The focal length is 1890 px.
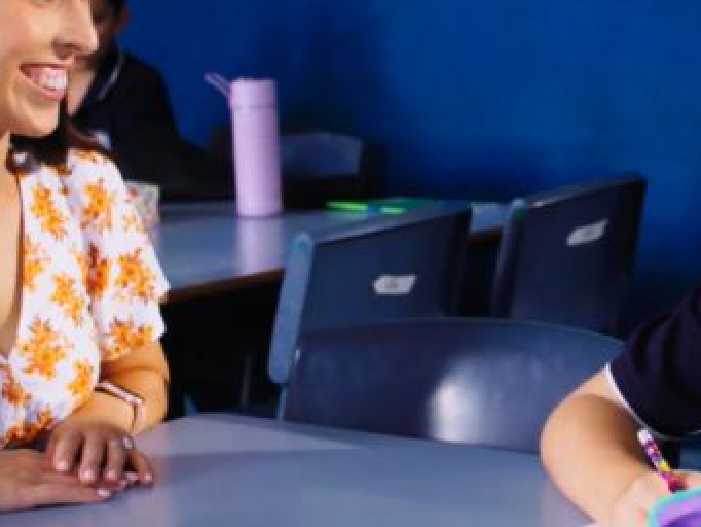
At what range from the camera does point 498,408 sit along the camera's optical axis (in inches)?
84.8

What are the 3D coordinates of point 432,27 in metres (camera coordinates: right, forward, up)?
(0.19, 4.31, 0.54)

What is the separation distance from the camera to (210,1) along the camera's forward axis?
473cm

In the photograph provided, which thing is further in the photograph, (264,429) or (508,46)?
(508,46)

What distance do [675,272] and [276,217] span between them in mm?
862

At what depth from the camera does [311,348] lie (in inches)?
87.1

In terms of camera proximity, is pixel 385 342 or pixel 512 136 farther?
pixel 512 136

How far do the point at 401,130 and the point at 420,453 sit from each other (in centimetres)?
254

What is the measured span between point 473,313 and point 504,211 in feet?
1.31

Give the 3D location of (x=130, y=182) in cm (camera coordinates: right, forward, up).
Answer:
(-45, 392, 17)

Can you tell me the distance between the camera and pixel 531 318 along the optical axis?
342cm

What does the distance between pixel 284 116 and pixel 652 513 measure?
11.6 ft

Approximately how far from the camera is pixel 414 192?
4.43 m

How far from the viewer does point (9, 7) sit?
1919 millimetres

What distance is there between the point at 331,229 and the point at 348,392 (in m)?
0.77

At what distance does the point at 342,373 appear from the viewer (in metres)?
2.21

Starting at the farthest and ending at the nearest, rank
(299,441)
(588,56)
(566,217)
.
(588,56) → (566,217) → (299,441)

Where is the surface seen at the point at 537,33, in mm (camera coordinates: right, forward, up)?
(409, 4118, 502)

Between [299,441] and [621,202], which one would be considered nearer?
[299,441]

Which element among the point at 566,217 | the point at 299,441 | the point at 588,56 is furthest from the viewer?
the point at 588,56

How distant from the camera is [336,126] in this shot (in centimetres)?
457

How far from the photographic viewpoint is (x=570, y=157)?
4117mm

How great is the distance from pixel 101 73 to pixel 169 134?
0.68 ft
